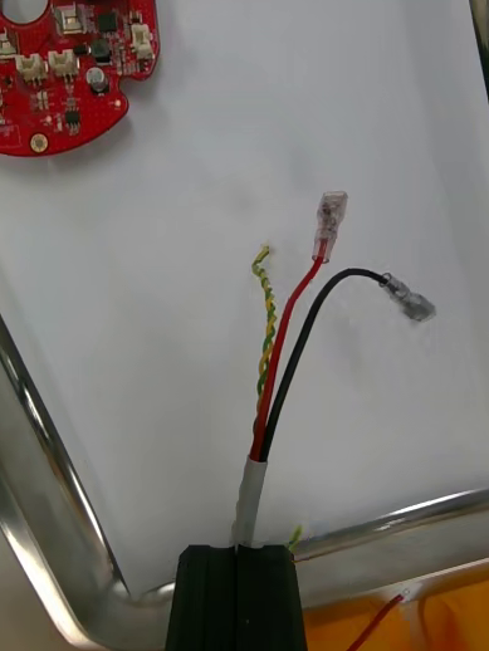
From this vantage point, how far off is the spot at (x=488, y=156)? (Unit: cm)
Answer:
Looks like 19.4 centimetres.
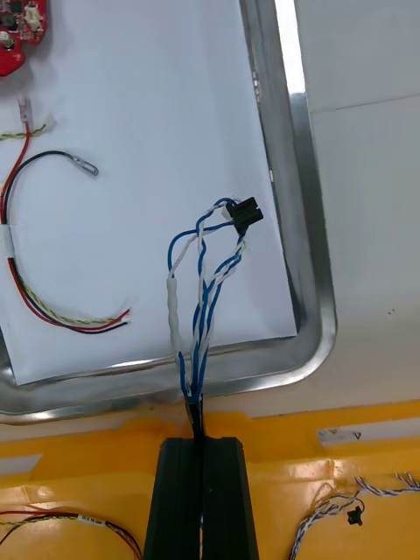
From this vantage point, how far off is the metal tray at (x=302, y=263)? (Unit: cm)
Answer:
Looks like 22.5 centimetres.
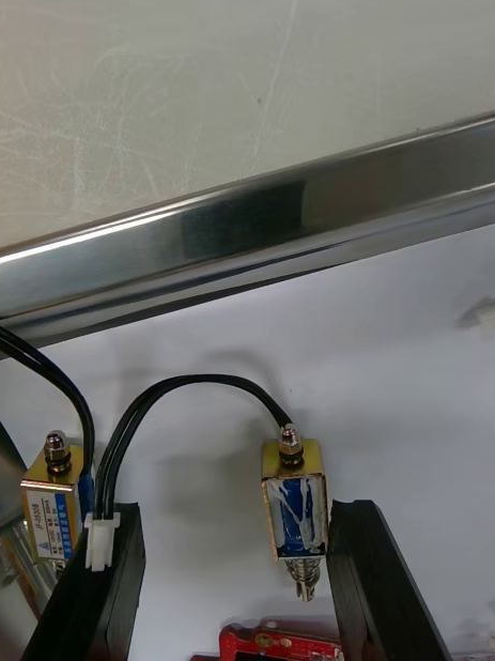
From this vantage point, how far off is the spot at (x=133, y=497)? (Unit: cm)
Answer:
Looks like 12.3 centimetres.
